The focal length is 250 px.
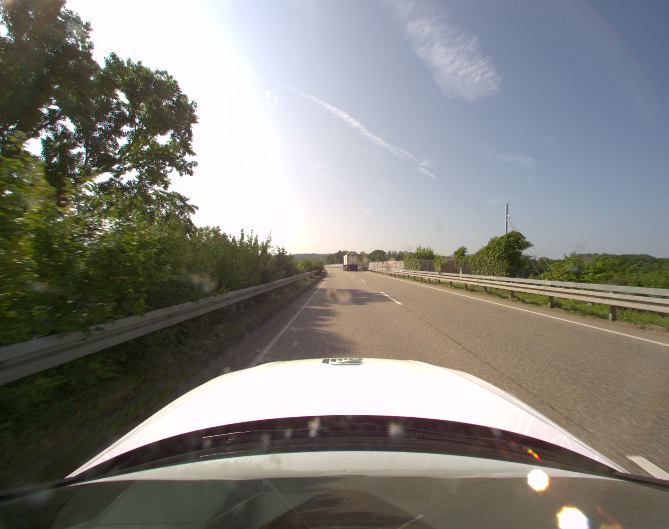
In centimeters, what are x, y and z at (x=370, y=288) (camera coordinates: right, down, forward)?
(208, 163, 1650)

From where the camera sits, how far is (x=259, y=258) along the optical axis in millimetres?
8429

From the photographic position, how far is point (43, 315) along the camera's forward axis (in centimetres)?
220

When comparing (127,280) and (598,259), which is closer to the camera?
(127,280)

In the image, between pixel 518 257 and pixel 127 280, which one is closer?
pixel 127 280

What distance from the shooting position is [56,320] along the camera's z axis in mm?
2425

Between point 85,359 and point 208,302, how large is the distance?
225 centimetres

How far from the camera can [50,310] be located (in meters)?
2.36

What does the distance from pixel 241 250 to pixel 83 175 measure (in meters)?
4.17

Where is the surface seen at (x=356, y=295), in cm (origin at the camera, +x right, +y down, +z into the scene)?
(88, 161, 1281)

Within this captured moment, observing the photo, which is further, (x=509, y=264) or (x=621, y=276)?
(x=509, y=264)

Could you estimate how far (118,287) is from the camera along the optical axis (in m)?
2.88

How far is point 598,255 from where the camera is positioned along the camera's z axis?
39.4ft

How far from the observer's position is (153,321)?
3633 millimetres

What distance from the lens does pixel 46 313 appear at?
2.25 meters

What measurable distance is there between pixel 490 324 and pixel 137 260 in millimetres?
7181

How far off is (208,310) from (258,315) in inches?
75.7

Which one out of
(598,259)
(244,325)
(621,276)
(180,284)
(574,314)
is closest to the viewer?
(180,284)

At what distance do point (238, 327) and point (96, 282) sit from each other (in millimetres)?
3014

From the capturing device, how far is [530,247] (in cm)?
1585

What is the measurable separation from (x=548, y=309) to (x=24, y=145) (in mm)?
12197

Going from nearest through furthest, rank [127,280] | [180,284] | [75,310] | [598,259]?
[75,310] < [127,280] < [180,284] < [598,259]

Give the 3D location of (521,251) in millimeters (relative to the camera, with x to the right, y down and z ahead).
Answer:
(11337, -733, 15594)
